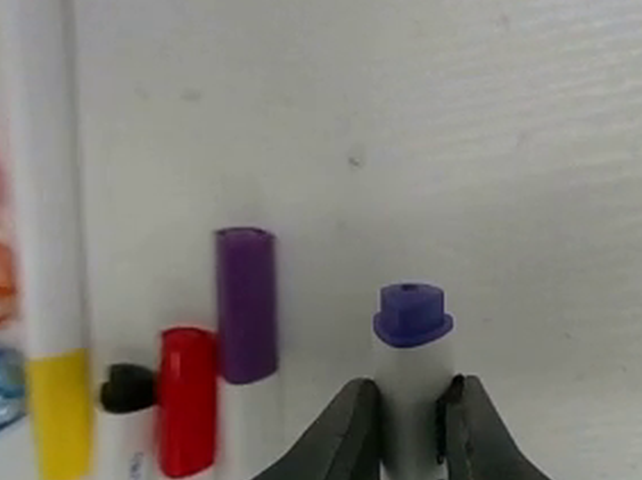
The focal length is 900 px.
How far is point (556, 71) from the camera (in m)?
0.167
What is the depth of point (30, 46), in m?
0.174
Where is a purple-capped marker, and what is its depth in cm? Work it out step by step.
Position in the image: (253, 440)
Edges: (219, 358), (278, 357)
Apparent span = sqrt((278 - 219)^2 + (358 - 357)^2) = 59 px
True span ≈ 1.2 cm
Distance from the camera = focal length * true span / apparent span = 900 * 1.2 / 59 = 18.3 cm
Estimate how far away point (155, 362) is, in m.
0.194
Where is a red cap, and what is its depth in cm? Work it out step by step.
Position in the image: (187, 349)
Edges: (186, 328), (186, 476)
Apparent span = 476 - 328 = 148 px
True span ≈ 3.3 cm
Distance from the camera = focal length * true span / apparent span = 900 * 3.3 / 148 = 20.1 cm
